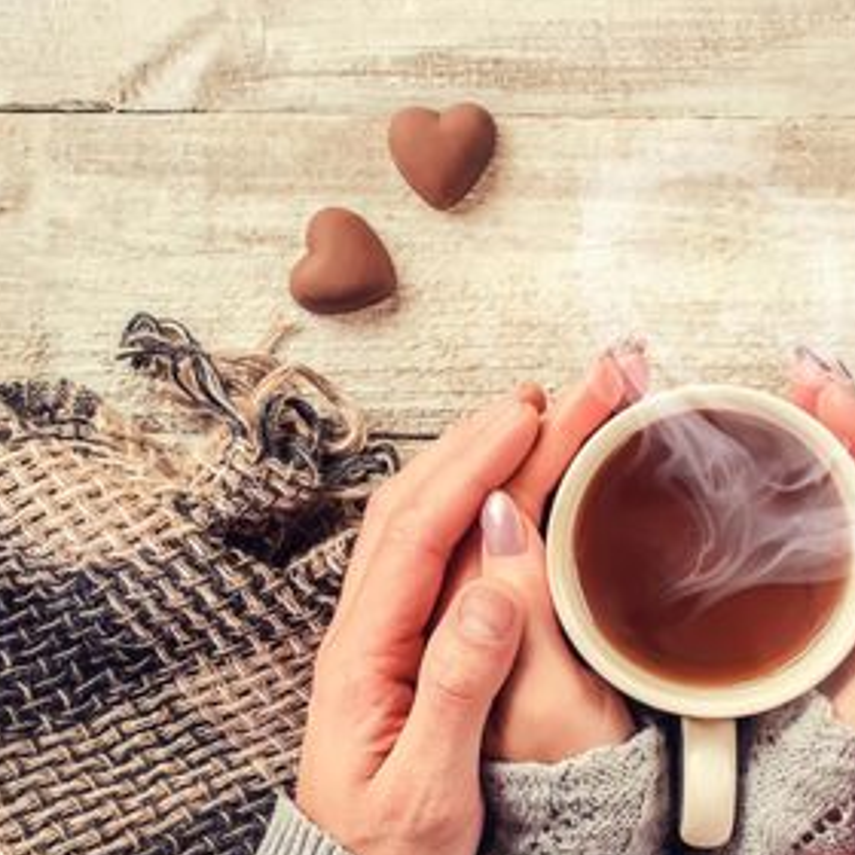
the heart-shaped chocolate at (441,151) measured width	28 mm
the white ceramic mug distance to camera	690 mm
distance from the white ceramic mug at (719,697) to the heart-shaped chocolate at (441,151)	174 mm
